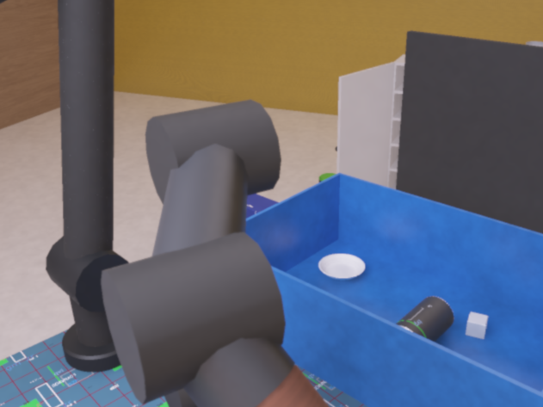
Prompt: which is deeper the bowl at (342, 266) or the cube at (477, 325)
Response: the bowl

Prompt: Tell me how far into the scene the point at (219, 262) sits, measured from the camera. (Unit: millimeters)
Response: ~375 mm

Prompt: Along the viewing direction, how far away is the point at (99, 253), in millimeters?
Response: ~930 mm

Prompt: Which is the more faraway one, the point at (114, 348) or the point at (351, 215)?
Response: the point at (351, 215)

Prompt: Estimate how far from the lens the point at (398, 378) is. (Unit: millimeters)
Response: ~837 mm

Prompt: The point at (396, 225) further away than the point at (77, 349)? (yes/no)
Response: yes

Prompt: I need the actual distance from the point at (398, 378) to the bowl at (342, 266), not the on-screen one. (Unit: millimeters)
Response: ~442 mm

